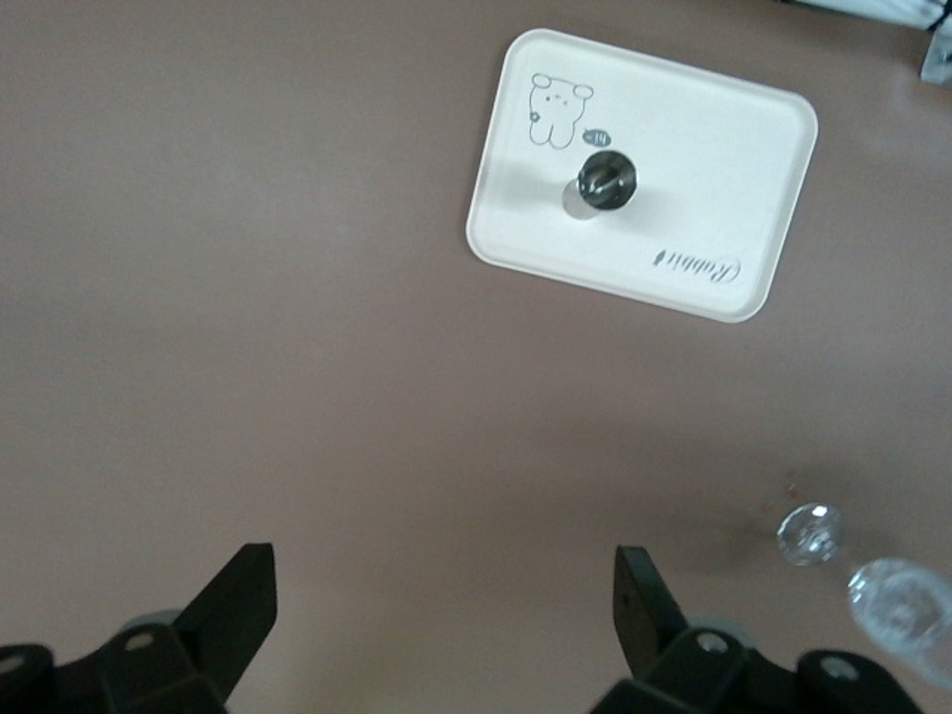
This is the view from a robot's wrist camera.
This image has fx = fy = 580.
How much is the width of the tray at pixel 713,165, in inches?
12.3
